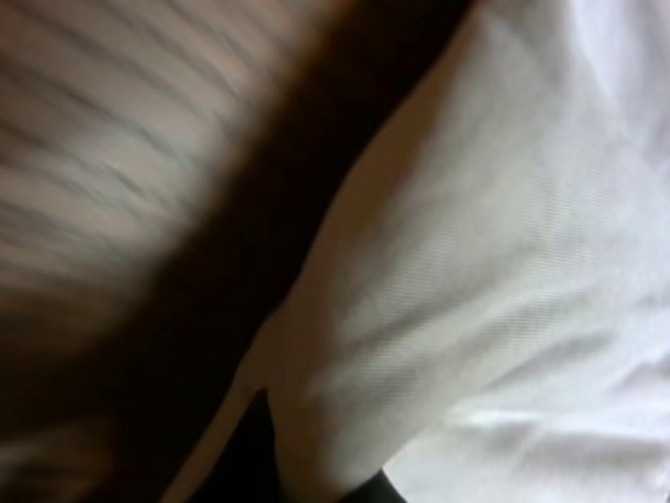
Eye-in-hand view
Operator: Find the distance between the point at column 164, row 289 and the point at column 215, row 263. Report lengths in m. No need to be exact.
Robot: 0.01 m.
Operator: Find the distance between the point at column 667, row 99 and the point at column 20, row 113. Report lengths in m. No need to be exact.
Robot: 0.17 m.
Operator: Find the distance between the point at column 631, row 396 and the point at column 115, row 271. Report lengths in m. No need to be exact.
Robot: 0.20 m.
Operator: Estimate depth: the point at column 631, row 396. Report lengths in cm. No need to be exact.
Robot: 19 cm.
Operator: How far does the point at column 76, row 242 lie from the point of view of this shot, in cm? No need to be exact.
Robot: 8 cm.
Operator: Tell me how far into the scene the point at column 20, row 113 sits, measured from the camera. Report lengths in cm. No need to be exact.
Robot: 7 cm.
